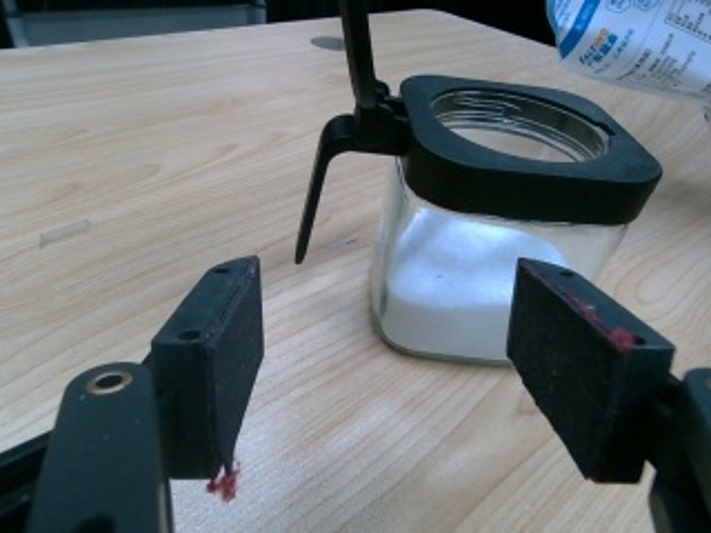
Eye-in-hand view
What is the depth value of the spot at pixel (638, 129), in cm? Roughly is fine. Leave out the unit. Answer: 40
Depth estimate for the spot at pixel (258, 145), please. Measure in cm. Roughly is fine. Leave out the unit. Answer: 30
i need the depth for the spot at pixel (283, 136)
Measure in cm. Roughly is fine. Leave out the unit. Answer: 31
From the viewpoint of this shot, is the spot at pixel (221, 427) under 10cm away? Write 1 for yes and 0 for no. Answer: 1
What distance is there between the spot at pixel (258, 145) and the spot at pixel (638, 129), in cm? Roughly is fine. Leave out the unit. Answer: 31
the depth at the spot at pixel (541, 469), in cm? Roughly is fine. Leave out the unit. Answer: 15
